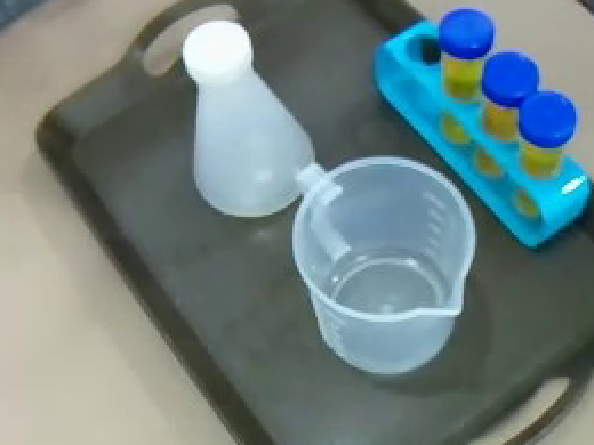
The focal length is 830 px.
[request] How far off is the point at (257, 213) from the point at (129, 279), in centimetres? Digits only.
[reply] 9.9
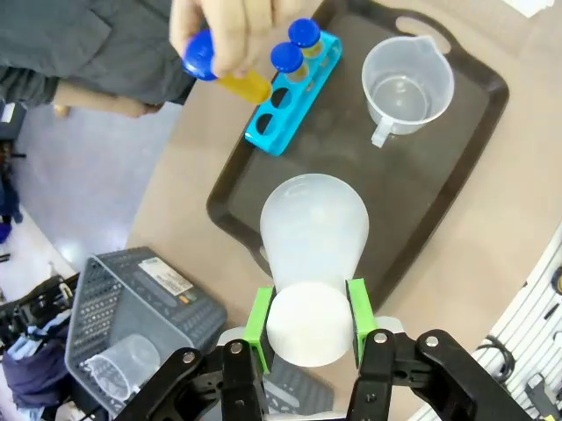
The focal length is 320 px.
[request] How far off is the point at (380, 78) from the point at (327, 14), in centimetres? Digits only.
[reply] 12.6
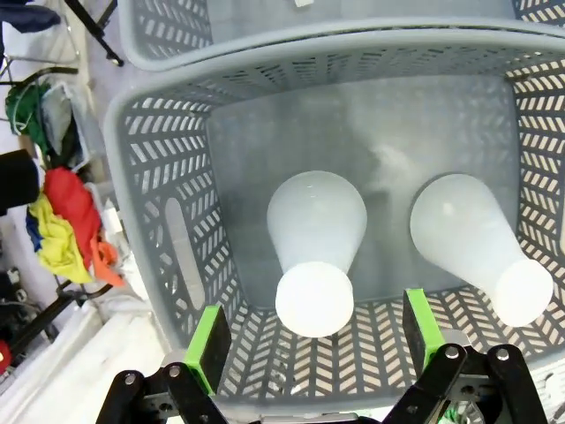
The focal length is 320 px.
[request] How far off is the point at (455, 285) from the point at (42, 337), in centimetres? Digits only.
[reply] 232.7
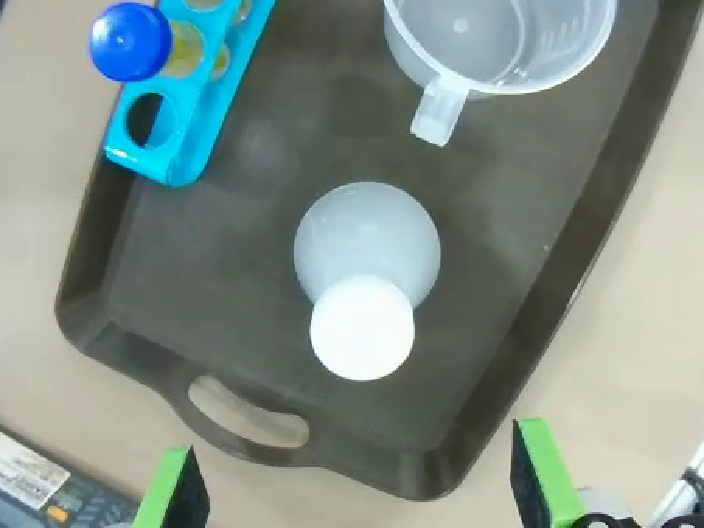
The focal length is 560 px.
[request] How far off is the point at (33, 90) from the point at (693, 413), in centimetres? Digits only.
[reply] 52.2
